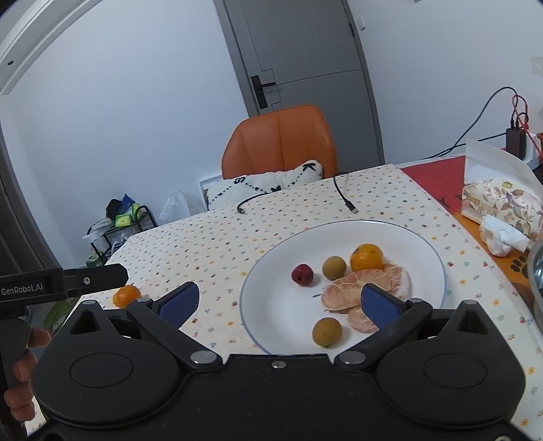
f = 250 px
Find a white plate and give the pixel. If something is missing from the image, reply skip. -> (424, 248)
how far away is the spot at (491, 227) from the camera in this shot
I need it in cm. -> 22.7cm
